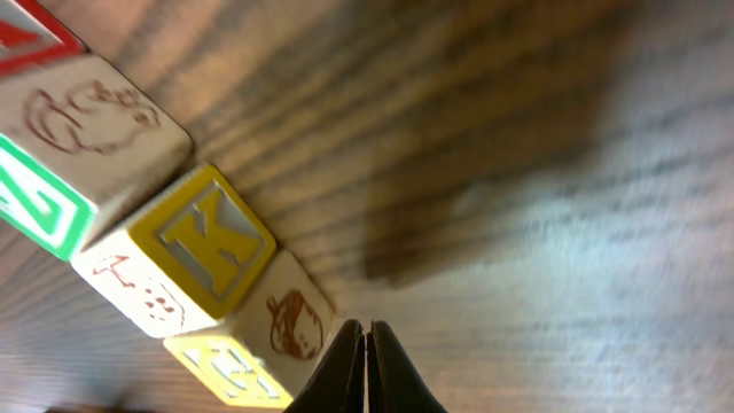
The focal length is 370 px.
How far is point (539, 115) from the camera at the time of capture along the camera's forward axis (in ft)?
0.221

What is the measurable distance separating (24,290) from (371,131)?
0.216m

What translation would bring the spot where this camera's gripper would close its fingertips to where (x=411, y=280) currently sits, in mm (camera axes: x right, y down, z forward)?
(13, -14, 6)

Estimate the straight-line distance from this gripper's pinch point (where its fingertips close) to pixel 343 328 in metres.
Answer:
0.012

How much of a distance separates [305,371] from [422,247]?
0.167 ft

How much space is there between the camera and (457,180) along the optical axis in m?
0.080

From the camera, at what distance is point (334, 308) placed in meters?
0.119

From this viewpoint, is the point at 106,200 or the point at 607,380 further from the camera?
the point at 607,380

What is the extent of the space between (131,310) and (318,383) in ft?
0.205

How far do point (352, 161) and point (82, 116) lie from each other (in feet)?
0.189

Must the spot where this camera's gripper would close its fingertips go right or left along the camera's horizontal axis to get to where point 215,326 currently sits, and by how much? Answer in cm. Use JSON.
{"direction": "left", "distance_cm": 3.8}

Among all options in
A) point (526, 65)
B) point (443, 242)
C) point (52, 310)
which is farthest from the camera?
point (52, 310)

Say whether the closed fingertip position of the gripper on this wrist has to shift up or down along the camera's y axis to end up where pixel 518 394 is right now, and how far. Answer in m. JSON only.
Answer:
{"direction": "down", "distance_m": 0.024}

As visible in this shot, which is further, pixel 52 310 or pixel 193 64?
pixel 52 310

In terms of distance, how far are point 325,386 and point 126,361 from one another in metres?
0.199

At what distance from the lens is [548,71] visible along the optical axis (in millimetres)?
63

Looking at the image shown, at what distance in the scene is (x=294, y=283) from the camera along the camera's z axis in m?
0.108

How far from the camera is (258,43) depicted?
0.075m

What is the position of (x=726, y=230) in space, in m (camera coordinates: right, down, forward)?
(0.068, 0.005, 0.069)

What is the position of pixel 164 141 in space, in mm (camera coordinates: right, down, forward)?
(-47, -15, 88)

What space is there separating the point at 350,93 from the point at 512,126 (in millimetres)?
32

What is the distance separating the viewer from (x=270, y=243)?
4.14 inches

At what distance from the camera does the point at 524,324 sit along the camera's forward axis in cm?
9.8

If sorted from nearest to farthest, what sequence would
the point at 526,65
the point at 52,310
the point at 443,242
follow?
the point at 526,65
the point at 443,242
the point at 52,310

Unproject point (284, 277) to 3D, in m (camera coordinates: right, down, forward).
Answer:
(-0.022, 0.021, 0.105)

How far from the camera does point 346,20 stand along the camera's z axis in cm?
6.8

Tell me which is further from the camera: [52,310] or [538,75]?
[52,310]
